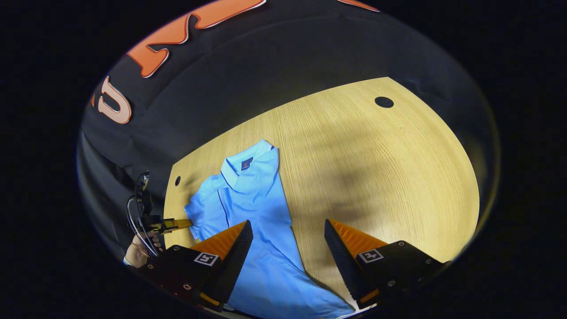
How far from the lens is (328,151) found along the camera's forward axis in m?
0.287

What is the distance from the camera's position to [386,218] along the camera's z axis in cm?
16.9

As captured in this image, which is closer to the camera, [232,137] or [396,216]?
[396,216]

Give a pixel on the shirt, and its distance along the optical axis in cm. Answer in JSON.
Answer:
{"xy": [261, 212], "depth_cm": 27.5}

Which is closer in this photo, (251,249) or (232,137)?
(251,249)

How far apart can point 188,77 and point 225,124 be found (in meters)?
0.257

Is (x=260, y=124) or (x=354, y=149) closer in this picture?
(x=354, y=149)

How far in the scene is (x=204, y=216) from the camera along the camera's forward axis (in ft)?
1.148

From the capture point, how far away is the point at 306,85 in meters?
0.378

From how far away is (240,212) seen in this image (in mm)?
298

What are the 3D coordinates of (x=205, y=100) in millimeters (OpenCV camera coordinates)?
(-243, -218, 351)

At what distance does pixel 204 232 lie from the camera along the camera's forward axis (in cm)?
31.5

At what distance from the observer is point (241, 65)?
26.8 cm

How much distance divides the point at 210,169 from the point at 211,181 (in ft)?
0.260

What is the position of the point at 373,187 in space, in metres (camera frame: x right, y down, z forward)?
(0.154, 0.047, 0.207)

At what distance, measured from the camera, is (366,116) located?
286mm

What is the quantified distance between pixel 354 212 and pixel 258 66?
42.8 cm

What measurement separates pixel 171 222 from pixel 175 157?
47.7 cm
